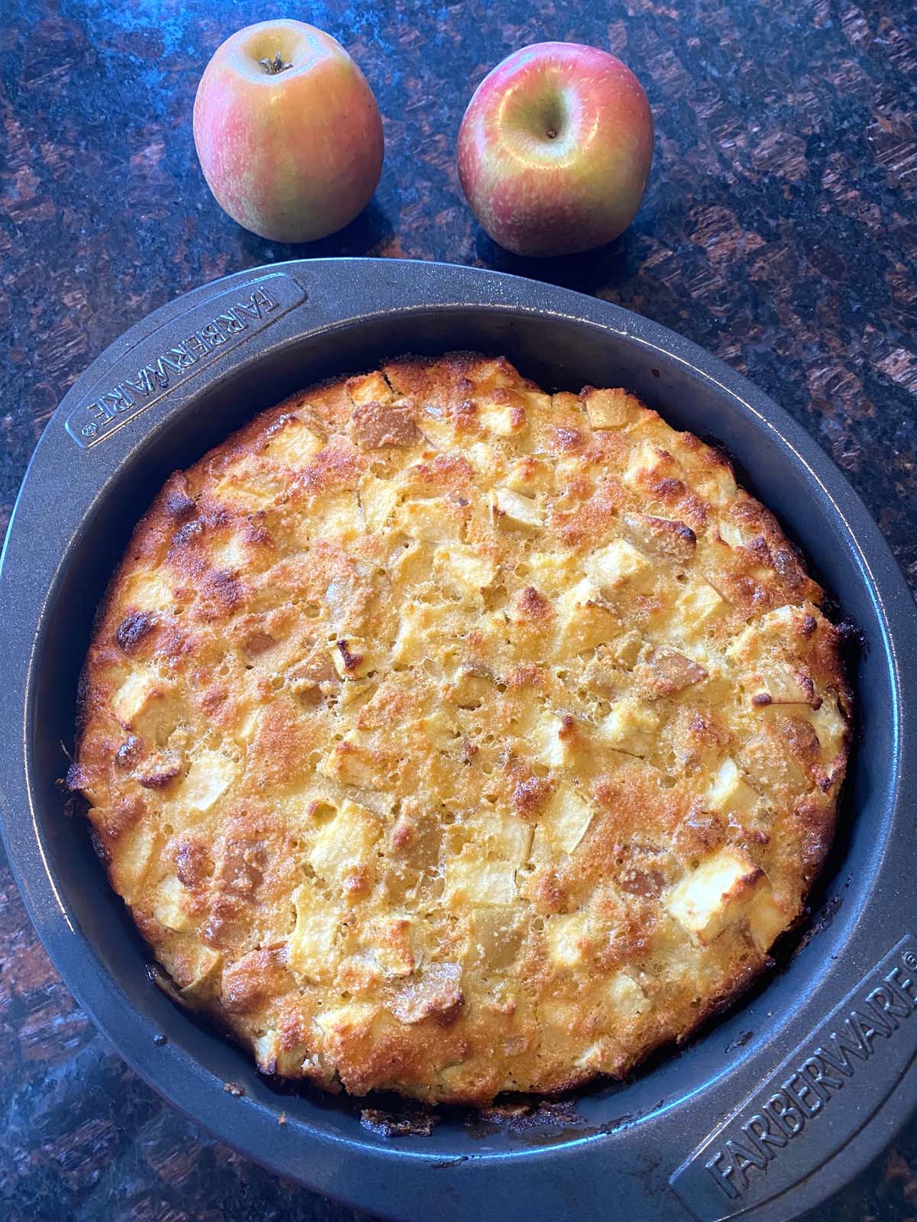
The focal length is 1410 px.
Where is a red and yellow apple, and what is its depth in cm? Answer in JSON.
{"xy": [289, 131], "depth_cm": 45.5}
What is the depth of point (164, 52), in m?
0.532
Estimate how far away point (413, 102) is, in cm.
52.8
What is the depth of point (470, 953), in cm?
40.0
